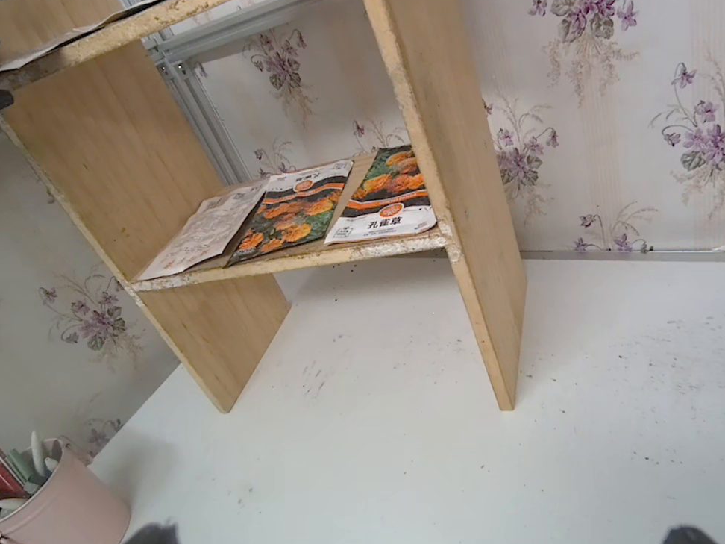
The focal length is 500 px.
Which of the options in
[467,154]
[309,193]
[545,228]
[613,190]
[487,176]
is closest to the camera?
[467,154]

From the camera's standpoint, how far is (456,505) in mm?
460

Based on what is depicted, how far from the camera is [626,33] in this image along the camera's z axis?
1.711ft

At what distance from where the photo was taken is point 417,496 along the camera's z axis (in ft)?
1.590

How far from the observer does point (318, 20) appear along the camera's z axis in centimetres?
70.8

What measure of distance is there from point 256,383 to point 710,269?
23.30 inches

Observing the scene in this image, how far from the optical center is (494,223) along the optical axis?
20.95 inches

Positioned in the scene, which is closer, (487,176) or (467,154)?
(467,154)

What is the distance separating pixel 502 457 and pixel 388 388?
0.172 m

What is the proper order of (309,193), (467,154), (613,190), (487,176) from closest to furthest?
1. (467,154)
2. (487,176)
3. (309,193)
4. (613,190)

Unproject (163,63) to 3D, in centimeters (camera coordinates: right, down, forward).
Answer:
(-31.7, -31.5, 84.4)

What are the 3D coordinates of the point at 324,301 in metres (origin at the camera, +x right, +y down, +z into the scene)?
(-0.057, 0.043, 0.811)

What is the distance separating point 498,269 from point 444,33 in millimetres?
223

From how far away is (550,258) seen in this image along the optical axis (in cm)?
68.3

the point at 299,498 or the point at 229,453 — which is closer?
the point at 299,498

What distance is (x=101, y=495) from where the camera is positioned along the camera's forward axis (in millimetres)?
592

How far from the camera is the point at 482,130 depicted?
52.3cm

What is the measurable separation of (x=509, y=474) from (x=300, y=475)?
23.1 cm

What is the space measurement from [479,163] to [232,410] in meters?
0.447

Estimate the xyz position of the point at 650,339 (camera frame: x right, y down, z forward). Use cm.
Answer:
(30.9, 6.8, 51.0)

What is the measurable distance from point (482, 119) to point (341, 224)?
7.52 inches

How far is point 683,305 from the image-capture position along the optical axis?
1.724 ft
